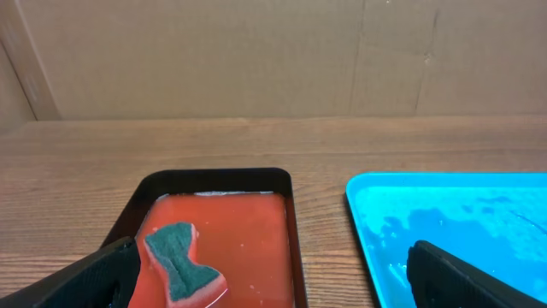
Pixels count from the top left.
Input: In this image, is the sponge less than 7.7 cm from the tips of the fingers? Return JSON.
Output: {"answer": false}
Input: Looking at the gripper, is the black tray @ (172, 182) off to its left or its right? Return JSON.
Output: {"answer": "left"}
